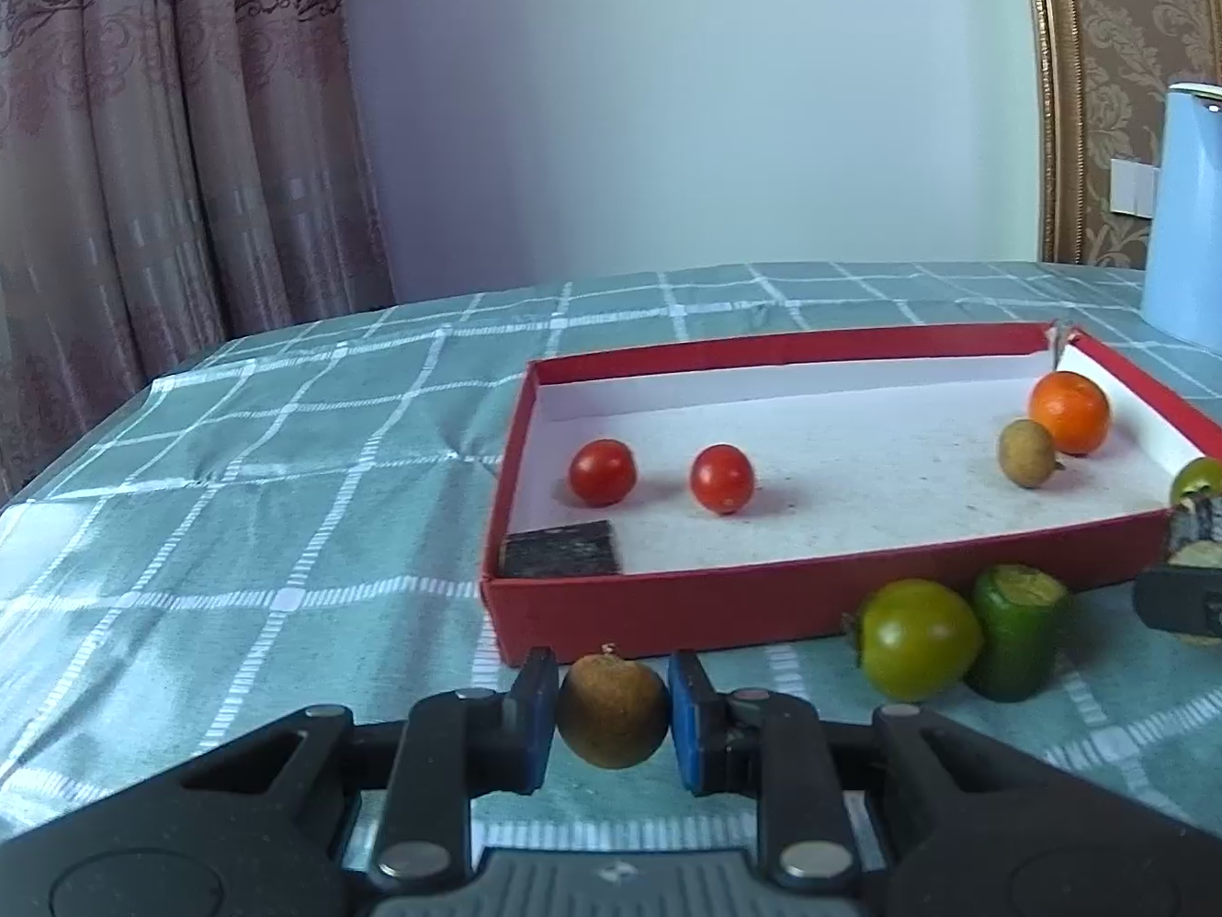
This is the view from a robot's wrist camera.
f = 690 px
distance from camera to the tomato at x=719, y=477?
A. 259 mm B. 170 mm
A.
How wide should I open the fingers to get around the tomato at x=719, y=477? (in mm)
26 mm.
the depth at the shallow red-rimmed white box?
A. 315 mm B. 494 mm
A.
